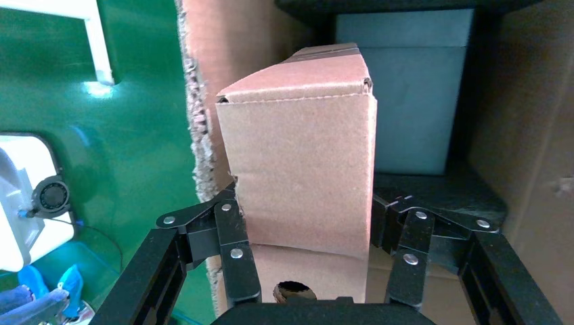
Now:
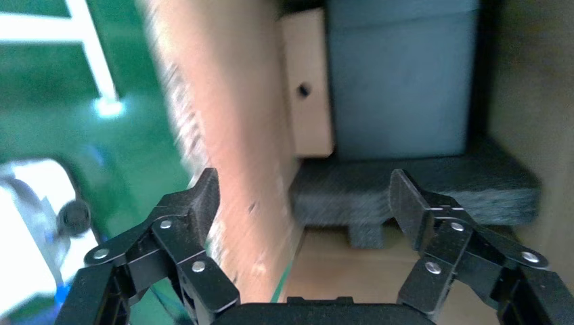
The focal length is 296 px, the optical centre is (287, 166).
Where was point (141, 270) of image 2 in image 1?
on the gripper
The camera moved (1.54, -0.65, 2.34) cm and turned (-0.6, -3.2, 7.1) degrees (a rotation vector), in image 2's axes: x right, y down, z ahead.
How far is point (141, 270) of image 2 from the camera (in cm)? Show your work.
Match in image 1: it moves with the camera, so can't triangulate
Depth ≈ 10.1 cm
